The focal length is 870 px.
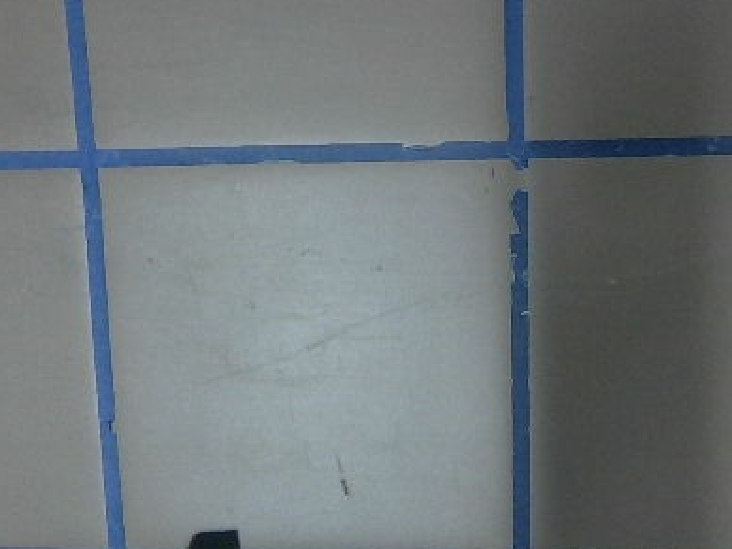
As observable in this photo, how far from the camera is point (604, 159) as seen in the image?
0.463 m

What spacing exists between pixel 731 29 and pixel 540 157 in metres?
0.119

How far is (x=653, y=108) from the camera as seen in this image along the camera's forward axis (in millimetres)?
454

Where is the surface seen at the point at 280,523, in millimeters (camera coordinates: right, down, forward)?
(-50, 147, 530)

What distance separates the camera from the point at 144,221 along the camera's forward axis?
504mm

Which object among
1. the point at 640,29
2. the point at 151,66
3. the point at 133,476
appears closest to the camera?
the point at 640,29

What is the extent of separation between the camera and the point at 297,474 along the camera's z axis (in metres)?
0.523

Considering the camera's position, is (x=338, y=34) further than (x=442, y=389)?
No

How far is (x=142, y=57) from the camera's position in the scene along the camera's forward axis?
485 millimetres

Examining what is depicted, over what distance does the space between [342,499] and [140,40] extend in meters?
0.284

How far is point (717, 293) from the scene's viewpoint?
0.470 m

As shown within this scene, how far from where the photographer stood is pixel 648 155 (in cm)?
46.0

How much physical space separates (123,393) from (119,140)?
0.147 metres

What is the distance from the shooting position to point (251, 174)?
49.0 cm

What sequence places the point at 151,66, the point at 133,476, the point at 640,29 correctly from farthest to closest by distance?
the point at 133,476
the point at 151,66
the point at 640,29

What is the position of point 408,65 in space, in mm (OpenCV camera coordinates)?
(23, -113, 467)

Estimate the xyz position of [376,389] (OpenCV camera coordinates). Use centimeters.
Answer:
(0.6, 6.6, 50.6)

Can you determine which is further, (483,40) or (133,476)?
(133,476)

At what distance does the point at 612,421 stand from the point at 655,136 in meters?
0.162

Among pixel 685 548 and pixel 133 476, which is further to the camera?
pixel 133 476

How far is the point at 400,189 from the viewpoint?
481 millimetres

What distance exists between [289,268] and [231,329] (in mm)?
50

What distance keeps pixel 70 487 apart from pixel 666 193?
38.6cm
